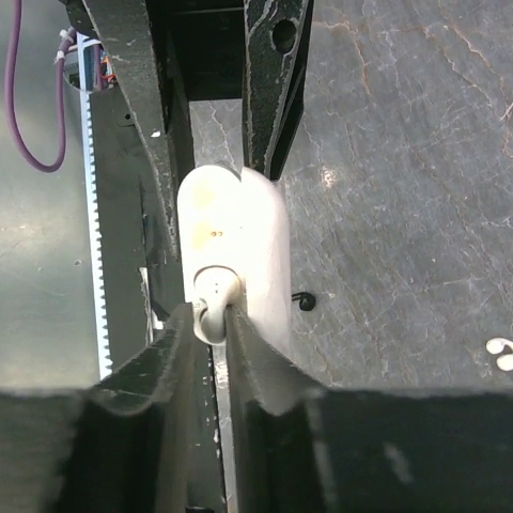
[request] Compared with the jaws, is the white earbud located at 509,362 on the left or the right? Tell me briefly.
[reply] Right, I think.
[request] Depth to the white earbud located at 509,362, please. (Unit: centimetres) No need to be exact. Tell me briefly.
[reply] About 36cm from the camera.
